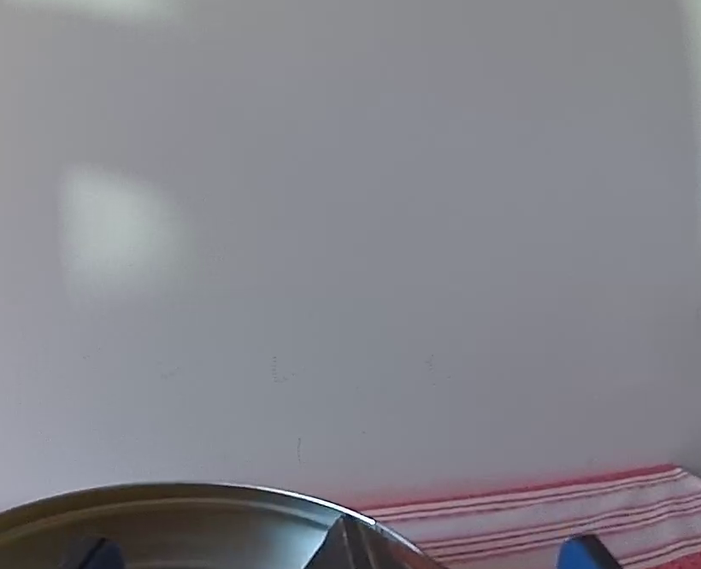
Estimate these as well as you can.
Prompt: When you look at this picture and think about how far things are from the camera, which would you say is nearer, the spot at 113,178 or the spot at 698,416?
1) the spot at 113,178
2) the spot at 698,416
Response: 1) the spot at 113,178

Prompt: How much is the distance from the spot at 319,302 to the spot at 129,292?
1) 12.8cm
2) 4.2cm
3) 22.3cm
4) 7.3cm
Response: 1) 12.8cm

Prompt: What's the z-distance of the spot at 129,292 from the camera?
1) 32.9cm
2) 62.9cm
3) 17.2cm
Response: 1) 32.9cm

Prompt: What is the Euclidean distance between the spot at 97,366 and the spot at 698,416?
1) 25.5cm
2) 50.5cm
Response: 2) 50.5cm

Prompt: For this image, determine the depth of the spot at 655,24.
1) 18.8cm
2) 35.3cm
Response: 2) 35.3cm

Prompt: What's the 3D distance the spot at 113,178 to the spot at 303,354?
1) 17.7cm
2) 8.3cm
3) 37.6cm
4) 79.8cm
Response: 1) 17.7cm

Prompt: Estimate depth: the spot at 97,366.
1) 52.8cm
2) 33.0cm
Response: 2) 33.0cm

